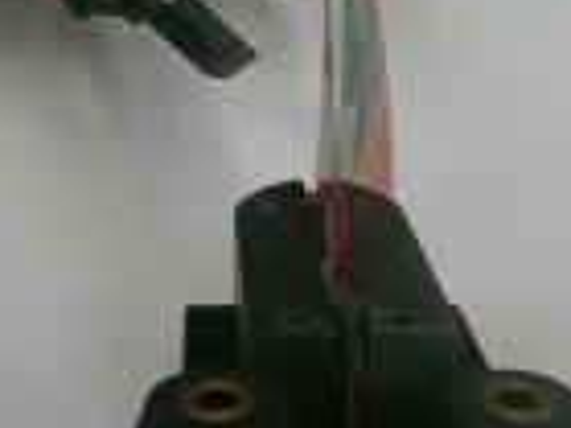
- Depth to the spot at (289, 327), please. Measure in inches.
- ~3.2 in.
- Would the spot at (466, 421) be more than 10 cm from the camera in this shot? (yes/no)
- No.
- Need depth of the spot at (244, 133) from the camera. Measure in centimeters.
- ~39.2 cm.
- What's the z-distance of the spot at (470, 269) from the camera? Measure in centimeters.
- ~36.0 cm.
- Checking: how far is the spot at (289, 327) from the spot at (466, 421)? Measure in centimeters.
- ~1.9 cm.
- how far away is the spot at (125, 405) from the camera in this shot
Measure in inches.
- ~13.3 in.
